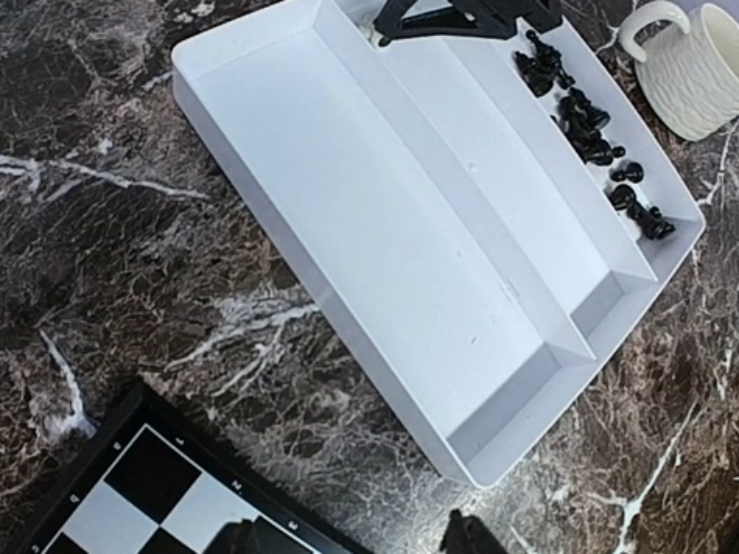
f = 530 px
Under 20 centimeters from the camera, pixel (609,534)? Yes or no? Answer: no
the camera and pixel (249,198) more than 38 centimeters apart? Yes or no? Answer: no
How far does pixel (515,534) lie from the point of view of this shot? Use a full sentence. Answer: Looking through the camera, pixel (515,534) is about 27.3 centimeters away.
Estimate, in the real 3D scene, the distance from pixel (231,77) to pixel (515,534). Use a full sentence. Answer: Measured in 3D, the distance from pixel (231,77) to pixel (515,534) is 30.4 centimeters.
Quick one: how much further out is pixel (730,58) than pixel (58,161)? Use a full sentence. Answer: Depth-wise, pixel (730,58) exceeds pixel (58,161) by 13.3 centimeters.
ok so pixel (231,77) and pixel (517,63), which one is further away from the camera in this shot
Use a full sentence. Answer: Of pixel (231,77) and pixel (517,63), the one with the larger depth is pixel (517,63).
How far is pixel (517,63) to pixel (609,534)? Use a full sentence. Answer: Measured in 3D, the distance from pixel (517,63) to pixel (609,534) is 32.4 centimeters.
